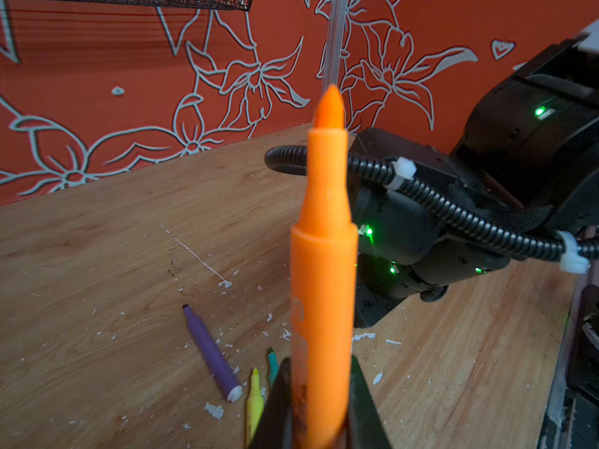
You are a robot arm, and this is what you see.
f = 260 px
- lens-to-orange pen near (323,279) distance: 6.0 cm.
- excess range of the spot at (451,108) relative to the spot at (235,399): 37.2 cm.
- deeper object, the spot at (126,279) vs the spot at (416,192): The spot at (126,279).
